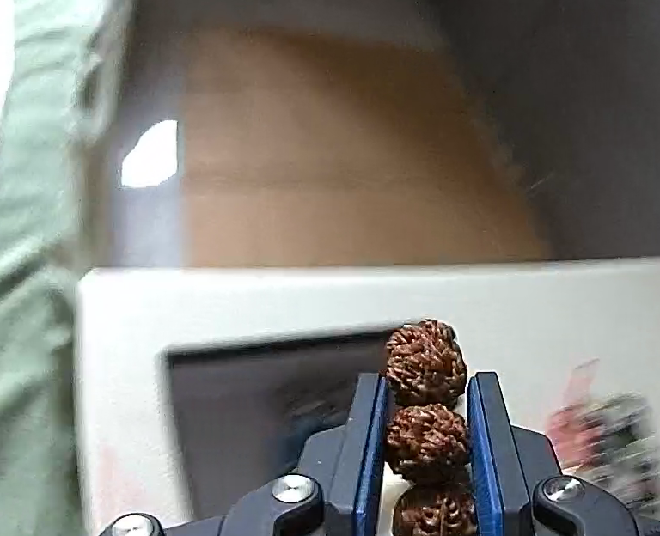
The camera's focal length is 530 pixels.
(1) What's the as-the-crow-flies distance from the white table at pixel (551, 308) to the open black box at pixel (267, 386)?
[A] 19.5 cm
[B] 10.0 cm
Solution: [A] 19.5 cm
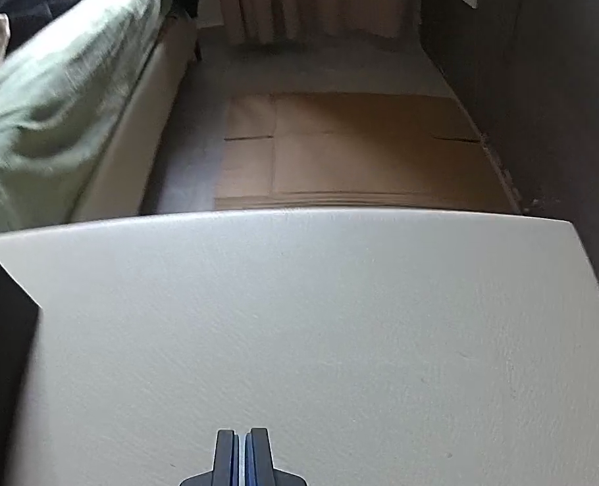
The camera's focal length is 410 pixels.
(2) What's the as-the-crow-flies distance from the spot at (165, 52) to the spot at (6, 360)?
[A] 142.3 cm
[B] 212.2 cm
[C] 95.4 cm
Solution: [C] 95.4 cm
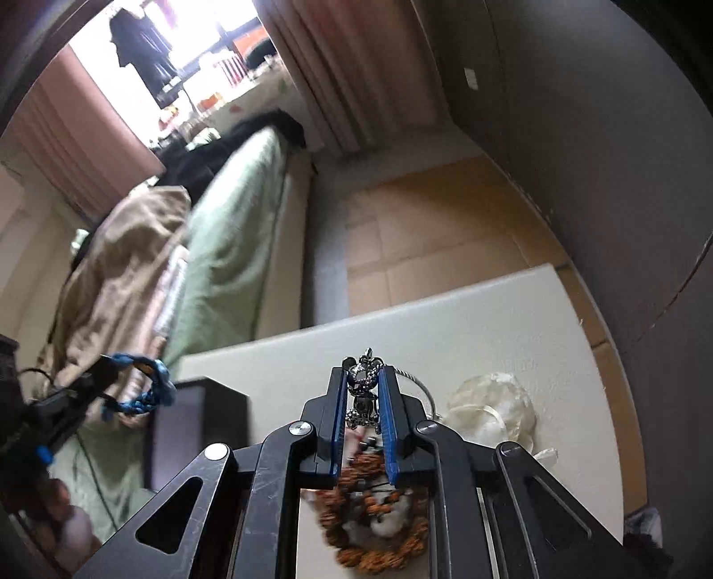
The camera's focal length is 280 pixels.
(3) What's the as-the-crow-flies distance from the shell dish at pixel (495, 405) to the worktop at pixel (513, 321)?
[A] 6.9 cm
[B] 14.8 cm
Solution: [A] 6.9 cm
